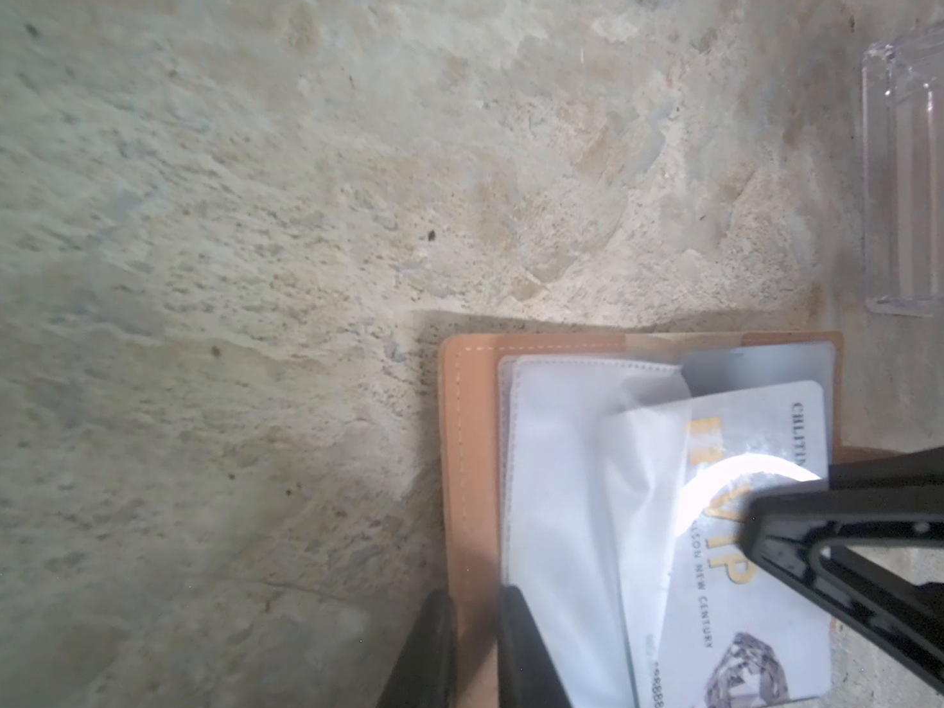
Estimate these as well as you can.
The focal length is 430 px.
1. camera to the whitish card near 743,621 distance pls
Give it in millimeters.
126 millimeters.
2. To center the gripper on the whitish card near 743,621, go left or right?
Right.
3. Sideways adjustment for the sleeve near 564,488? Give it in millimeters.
Right: 23 millimeters.
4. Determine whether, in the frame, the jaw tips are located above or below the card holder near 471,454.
Below.
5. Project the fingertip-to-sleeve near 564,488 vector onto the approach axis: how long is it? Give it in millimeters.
20 millimeters.
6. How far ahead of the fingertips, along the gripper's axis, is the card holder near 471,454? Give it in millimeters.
16 millimeters.
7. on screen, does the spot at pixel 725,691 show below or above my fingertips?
Below.
